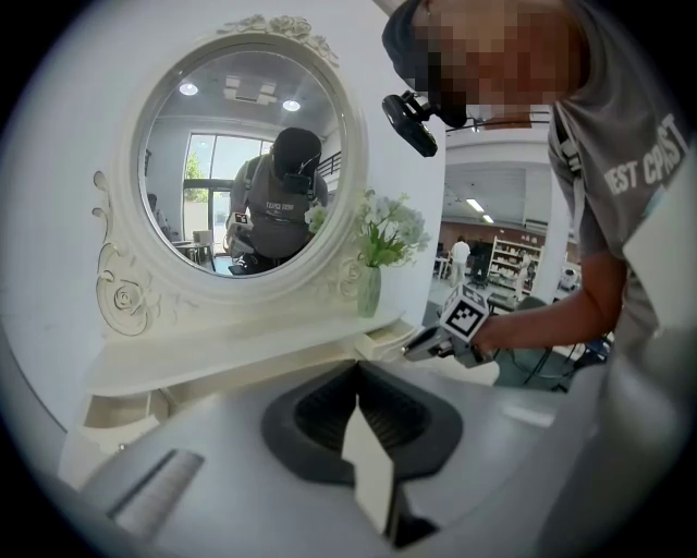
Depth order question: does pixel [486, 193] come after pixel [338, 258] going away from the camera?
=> yes
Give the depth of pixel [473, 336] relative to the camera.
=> 248 mm
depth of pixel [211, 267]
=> 271 mm
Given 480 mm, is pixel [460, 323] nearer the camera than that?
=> yes
